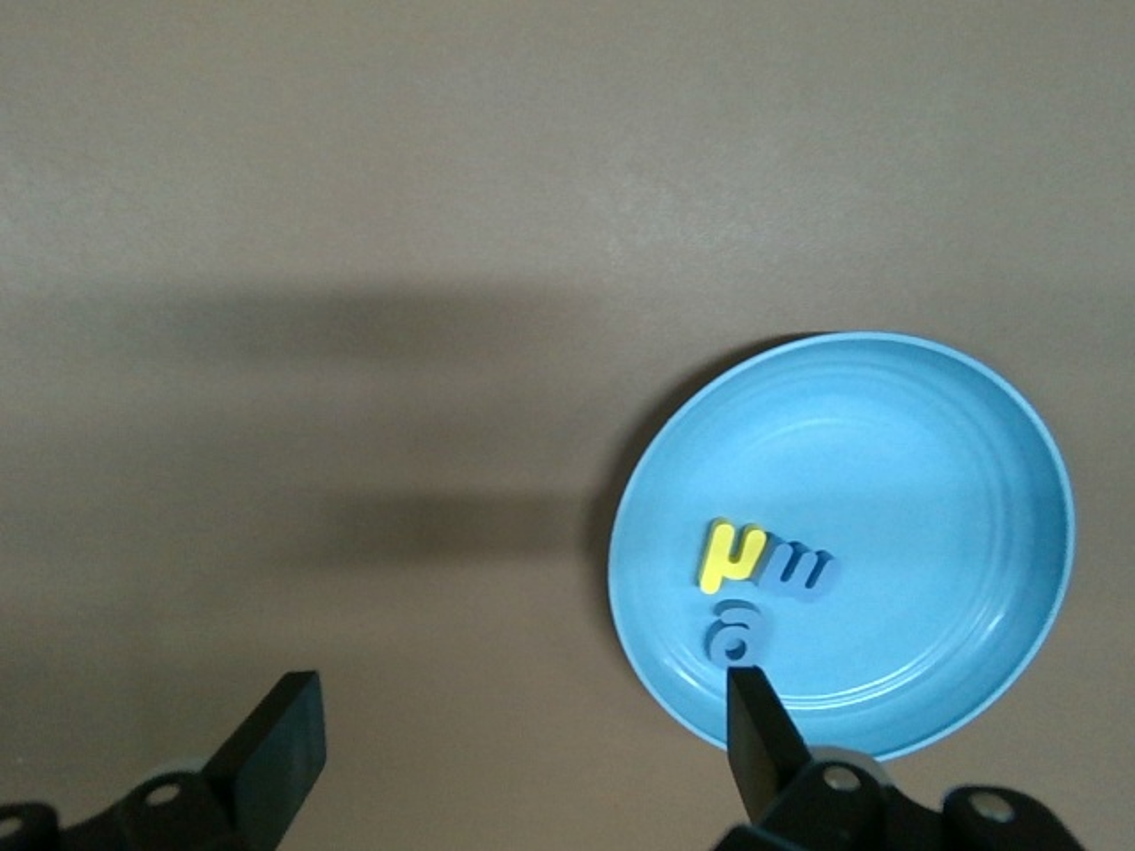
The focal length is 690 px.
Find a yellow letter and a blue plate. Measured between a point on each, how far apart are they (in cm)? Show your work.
Yellow letter: at (727, 555), depth ~ 30.3 cm
Blue plate: at (923, 461), depth ~ 29.8 cm
Difference in the image plane ~ 9.4 cm
Depth difference = 30.3 - 29.8 = 0.5 cm
Straight-line distance = sqrt(difference in the image plane**2 + depth difference**2) = sqrt(9.4**2 + 0.5**2) = 9.4 cm
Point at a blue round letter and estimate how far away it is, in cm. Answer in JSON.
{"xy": [736, 632], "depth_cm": 30.8}
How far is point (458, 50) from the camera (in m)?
0.262
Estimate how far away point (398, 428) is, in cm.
29.3
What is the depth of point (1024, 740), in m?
0.335
